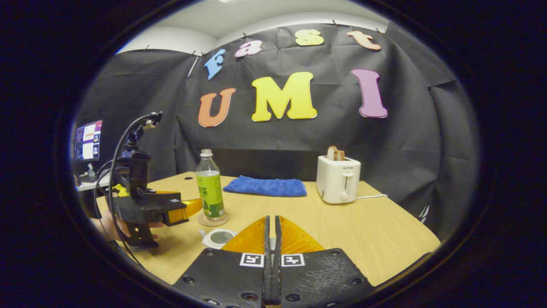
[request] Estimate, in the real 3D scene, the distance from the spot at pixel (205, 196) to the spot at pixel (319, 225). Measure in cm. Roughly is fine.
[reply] 30
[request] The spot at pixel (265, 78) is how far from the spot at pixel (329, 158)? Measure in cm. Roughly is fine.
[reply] 63
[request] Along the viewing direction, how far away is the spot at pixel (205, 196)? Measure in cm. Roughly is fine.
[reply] 29
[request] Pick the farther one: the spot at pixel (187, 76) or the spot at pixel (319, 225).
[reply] spot at pixel (187, 76)
